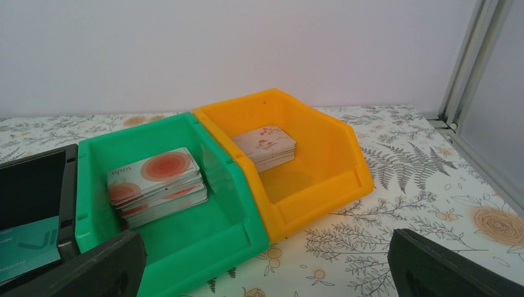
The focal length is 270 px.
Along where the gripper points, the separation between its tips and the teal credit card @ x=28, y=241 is 0.106 m.
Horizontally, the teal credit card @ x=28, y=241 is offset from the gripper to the left.
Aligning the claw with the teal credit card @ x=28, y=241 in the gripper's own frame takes 0.222 m to the left and 0.107 m down.
